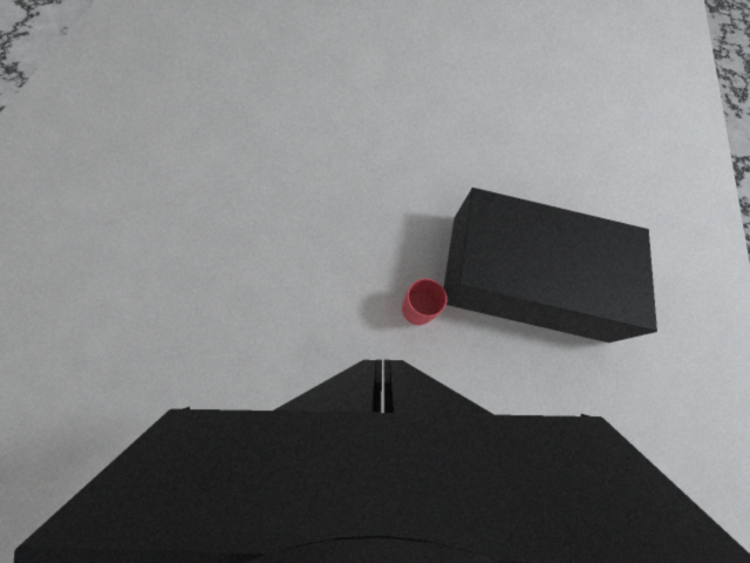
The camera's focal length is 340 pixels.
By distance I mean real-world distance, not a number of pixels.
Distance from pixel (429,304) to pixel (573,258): 125 millimetres
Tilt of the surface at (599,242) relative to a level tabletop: 0°
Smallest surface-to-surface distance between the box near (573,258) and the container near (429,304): 6 millimetres
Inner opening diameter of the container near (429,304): 30 millimetres
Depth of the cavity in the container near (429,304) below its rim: 32 millimetres
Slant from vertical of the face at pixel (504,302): 1°
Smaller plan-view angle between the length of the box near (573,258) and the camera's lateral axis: 12°
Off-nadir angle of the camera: 20°
